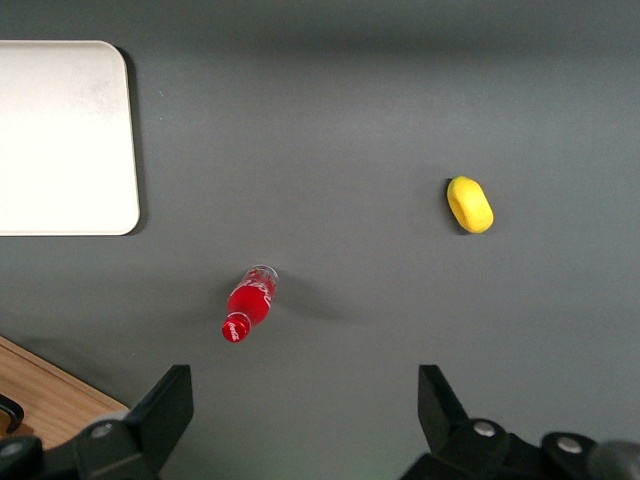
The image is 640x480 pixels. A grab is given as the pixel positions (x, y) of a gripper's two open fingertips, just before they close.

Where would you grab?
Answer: [[214, 313], [265, 328]]

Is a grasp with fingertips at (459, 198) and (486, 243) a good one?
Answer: No

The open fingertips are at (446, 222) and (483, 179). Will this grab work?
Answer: Yes

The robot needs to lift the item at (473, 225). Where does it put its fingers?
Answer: [[455, 229], [478, 178]]

